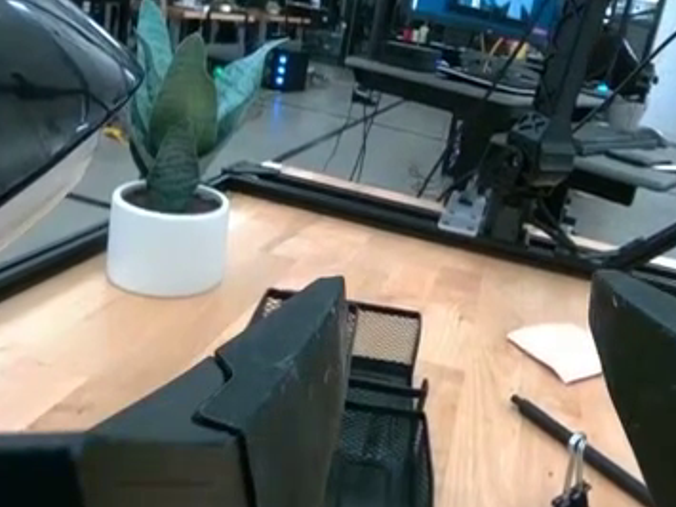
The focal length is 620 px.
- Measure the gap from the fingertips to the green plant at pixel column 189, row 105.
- roughly 42.7 cm
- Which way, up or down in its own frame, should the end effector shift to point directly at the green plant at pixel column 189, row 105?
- down
